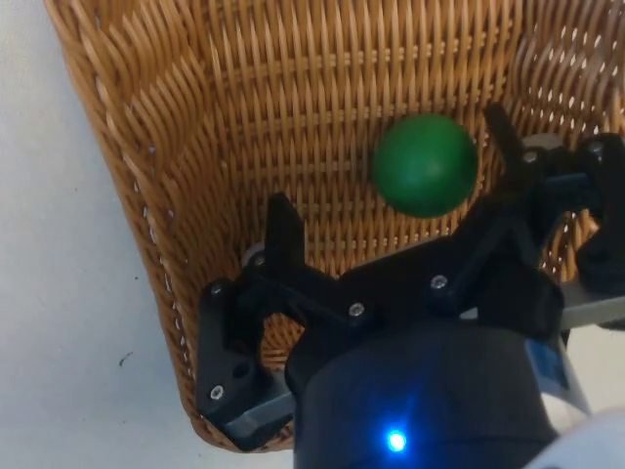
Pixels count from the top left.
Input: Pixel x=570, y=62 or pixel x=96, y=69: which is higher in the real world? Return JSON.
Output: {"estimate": "pixel x=96, y=69"}
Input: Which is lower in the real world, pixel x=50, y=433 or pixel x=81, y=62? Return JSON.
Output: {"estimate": "pixel x=50, y=433"}
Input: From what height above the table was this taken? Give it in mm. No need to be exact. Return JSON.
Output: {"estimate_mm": 235}
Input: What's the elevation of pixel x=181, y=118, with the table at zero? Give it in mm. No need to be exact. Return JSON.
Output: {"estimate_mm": 31}
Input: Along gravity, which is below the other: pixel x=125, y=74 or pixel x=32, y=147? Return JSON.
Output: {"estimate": "pixel x=32, y=147"}
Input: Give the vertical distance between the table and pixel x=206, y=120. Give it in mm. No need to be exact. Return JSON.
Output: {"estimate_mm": 18}
